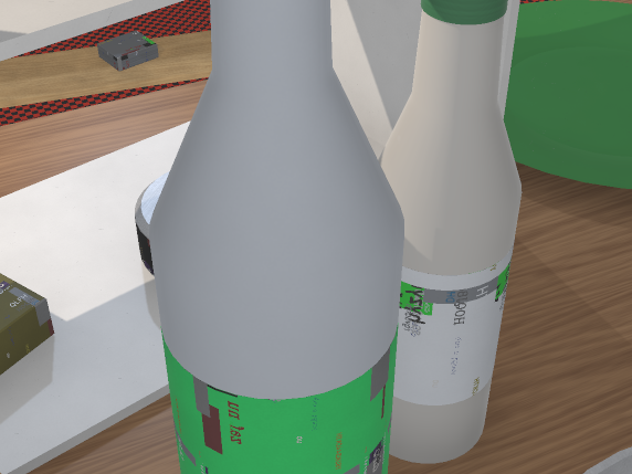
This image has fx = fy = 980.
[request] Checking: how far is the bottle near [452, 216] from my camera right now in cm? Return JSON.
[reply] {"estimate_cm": 36.4}
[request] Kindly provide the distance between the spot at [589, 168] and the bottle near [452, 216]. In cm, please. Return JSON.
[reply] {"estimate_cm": 28.2}
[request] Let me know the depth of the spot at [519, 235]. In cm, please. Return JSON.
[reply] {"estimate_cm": 58.4}
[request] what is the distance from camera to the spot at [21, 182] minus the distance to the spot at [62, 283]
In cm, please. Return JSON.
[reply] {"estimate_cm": 8.6}
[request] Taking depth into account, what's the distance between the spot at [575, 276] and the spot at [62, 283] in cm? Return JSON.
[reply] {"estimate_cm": 28.8}
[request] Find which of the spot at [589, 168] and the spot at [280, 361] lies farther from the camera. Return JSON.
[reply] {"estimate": "spot at [589, 168]"}
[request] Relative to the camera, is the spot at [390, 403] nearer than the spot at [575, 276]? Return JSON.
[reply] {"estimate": true}
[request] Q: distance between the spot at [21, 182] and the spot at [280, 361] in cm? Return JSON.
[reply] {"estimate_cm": 40.2}
